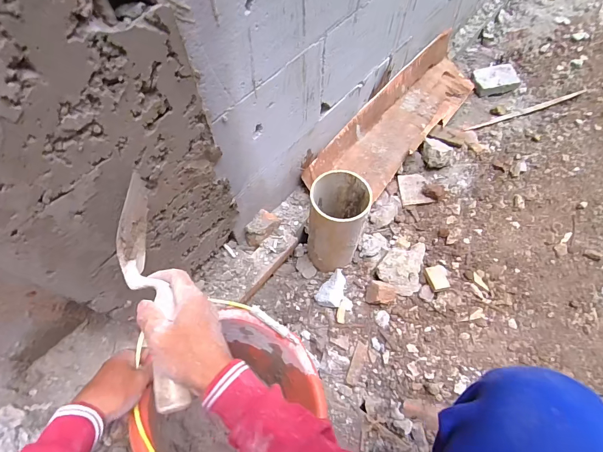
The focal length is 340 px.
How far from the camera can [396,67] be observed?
3.096 ft

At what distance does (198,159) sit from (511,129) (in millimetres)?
986

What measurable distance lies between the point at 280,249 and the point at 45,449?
53.7 centimetres

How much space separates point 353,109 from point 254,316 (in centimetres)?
58.8

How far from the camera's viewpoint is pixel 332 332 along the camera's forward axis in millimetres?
756

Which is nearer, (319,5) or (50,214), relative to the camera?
(50,214)

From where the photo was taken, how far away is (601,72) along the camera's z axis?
1149 mm

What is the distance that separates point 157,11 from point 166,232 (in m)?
0.33

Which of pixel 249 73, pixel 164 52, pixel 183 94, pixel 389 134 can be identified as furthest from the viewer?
pixel 389 134

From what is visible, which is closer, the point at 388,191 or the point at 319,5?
the point at 319,5

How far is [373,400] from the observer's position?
70.8cm

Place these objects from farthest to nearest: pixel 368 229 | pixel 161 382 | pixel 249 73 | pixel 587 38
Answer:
pixel 587 38
pixel 368 229
pixel 249 73
pixel 161 382

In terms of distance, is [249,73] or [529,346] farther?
[529,346]

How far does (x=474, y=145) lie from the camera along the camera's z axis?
1016 millimetres

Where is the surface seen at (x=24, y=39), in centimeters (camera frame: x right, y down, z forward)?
(-21.8, -14.7, 26.7)

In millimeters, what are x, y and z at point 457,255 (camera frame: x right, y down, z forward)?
(393, 76, 856)

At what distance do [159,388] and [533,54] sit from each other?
5.010ft

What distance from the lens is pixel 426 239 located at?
34.34 inches

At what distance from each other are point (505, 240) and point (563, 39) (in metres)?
0.92

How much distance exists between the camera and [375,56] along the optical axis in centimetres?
81.9

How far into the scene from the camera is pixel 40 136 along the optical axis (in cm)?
31.9

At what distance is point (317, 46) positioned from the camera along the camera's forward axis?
1.983 feet

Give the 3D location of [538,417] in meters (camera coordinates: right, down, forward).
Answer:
(0.183, 0.148, 0.261)
